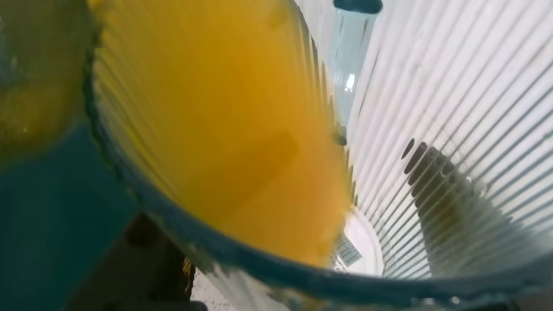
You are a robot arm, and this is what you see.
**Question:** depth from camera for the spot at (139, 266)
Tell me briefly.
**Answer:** 0.073 meters or so.

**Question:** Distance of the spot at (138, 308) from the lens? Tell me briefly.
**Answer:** Looks like 0.063 meters.

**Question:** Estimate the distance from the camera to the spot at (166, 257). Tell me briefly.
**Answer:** About 0.077 meters from the camera.

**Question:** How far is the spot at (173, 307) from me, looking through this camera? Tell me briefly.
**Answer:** 0.064 meters.

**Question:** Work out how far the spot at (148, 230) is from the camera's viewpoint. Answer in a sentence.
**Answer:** The spot at (148, 230) sits about 0.083 meters away.

